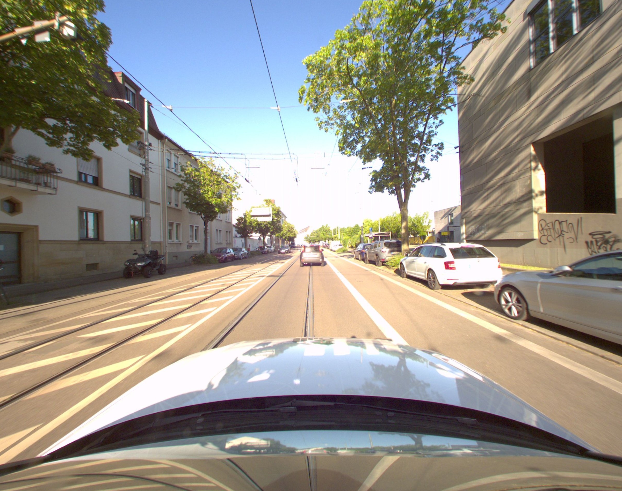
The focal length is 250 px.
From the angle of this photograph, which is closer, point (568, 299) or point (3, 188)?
point (568, 299)

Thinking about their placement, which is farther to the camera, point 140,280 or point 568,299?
point 140,280

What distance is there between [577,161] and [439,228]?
33438 millimetres

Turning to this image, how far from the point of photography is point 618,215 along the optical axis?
7.63 metres

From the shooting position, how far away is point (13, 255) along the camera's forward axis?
1057 cm

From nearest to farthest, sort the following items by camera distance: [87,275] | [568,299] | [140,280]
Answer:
1. [568,299]
2. [140,280]
3. [87,275]

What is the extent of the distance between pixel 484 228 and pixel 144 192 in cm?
2209

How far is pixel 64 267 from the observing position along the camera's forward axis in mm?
12278

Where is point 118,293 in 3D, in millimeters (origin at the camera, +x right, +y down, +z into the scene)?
(-6862, 1691, 8954)

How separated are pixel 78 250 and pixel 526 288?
59.2 ft

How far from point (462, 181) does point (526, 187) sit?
461cm

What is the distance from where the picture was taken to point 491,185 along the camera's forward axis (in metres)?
12.7

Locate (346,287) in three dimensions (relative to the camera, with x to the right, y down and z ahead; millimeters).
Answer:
(1239, 1419, 8631)

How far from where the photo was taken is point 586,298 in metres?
3.56

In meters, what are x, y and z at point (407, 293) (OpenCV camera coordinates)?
(2.89, 1.41, 7.52)

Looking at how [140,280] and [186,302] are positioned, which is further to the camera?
[140,280]

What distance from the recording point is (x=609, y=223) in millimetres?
7859

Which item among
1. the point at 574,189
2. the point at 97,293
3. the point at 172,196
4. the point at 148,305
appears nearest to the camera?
the point at 148,305

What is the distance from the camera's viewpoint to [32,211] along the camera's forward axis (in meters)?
10.9

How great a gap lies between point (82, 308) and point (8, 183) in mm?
7228

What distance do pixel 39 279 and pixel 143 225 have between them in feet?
25.1

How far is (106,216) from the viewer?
583 inches

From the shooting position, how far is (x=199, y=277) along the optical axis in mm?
12539
